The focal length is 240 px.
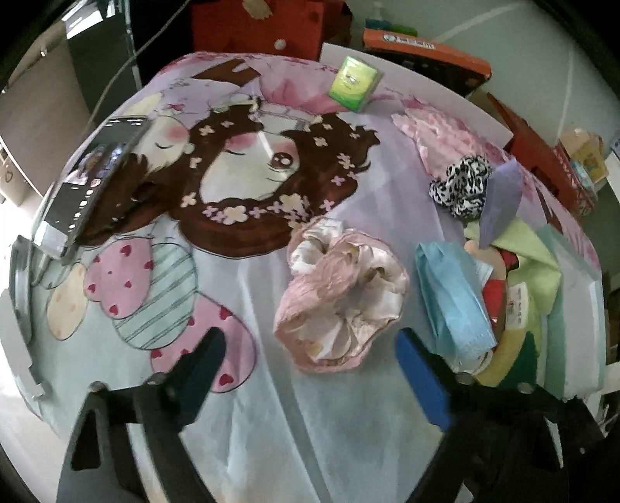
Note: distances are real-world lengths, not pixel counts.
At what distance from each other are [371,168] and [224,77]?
23.3 centimetres

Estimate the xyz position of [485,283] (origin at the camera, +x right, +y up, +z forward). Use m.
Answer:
(0.126, -0.012, 0.136)

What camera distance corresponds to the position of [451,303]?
124 millimetres

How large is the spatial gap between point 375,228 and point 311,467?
0.168m

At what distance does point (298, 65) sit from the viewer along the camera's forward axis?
10.91 inches

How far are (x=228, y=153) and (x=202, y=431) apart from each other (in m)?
0.204

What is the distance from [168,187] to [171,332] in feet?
0.369

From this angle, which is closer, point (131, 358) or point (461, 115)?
point (131, 358)

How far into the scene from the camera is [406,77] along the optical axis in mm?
293

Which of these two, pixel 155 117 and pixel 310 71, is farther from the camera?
pixel 310 71

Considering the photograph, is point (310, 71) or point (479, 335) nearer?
point (479, 335)

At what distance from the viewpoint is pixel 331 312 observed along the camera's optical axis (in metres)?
0.117

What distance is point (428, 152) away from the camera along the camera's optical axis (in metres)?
0.214

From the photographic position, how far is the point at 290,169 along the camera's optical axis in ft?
0.586

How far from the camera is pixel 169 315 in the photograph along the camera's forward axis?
126mm

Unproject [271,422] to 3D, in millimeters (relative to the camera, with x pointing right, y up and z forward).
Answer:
(-22, -89, 113)

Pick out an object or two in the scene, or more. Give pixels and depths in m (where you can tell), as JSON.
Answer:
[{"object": "purple packet", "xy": [500, 197], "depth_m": 0.136}, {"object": "blue face mask", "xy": [453, 298], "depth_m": 0.122}, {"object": "light green cloth", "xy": [531, 252]}, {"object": "black-and-white scrunchie", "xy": [460, 185], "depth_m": 0.162}, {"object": "phone", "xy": [89, 190]}, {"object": "cartoon bedsheet", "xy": [232, 387], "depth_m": 0.118}]

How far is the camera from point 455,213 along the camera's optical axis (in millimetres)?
182
